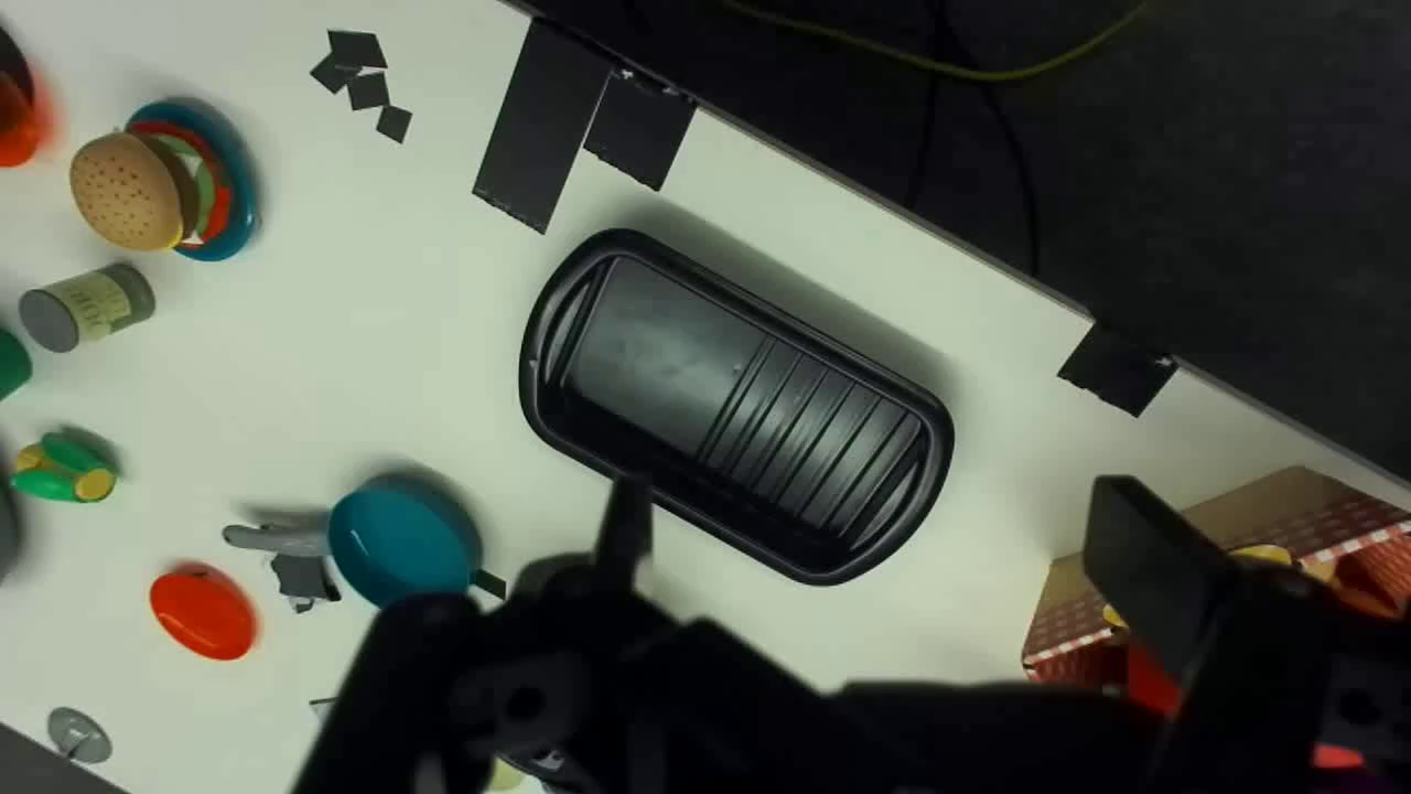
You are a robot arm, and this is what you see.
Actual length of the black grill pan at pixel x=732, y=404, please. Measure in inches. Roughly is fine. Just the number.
10
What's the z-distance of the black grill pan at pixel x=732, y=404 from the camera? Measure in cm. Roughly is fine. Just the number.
49
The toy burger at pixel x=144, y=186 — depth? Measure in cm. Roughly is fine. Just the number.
46
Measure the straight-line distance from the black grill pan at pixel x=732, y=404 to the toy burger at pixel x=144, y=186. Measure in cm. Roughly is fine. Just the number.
36
